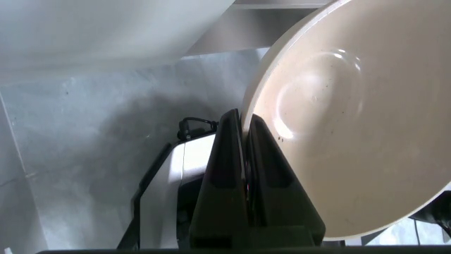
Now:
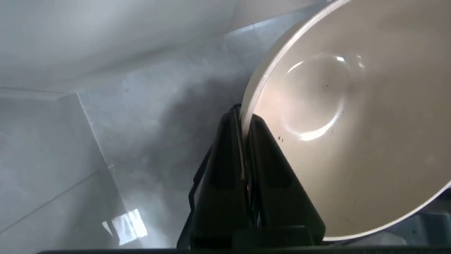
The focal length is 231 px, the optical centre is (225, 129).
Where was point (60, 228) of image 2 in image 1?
out of view
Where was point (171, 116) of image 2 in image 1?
[113, 126]
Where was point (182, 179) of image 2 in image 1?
[115, 192]
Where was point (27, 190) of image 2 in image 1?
out of view
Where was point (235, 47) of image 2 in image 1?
[182, 71]
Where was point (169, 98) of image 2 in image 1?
[113, 108]
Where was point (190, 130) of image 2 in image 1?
[131, 142]
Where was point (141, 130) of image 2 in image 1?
[76, 137]
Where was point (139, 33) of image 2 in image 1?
[125, 42]
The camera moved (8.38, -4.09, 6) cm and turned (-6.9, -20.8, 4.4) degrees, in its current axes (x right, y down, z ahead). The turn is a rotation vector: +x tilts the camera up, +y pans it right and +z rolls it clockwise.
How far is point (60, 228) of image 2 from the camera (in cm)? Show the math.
Same point in image 1: out of view, so can't triangulate
Depth ≈ 43.7 cm
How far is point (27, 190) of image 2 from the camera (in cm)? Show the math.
Same point in image 1: out of view, so can't triangulate
Depth ≈ 38.7 cm
